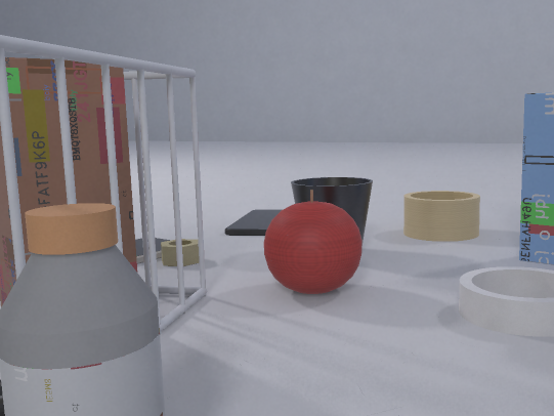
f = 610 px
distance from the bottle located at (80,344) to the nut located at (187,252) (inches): 16.7
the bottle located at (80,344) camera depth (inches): 7.9
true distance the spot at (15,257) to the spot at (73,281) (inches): 3.7
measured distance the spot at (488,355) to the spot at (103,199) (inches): 10.6
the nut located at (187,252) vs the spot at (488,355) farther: nut located at (187,252)
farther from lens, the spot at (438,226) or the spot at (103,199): spot at (438,226)
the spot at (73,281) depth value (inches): 8.2
